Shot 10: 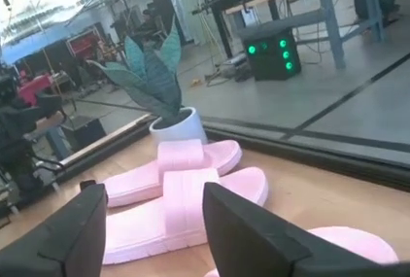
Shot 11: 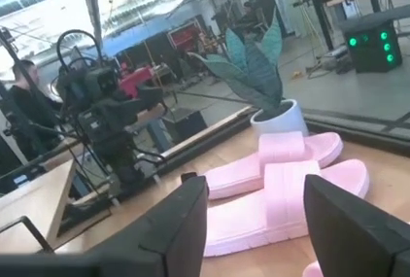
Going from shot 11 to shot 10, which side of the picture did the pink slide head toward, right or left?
left
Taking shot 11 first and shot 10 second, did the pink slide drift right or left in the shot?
left
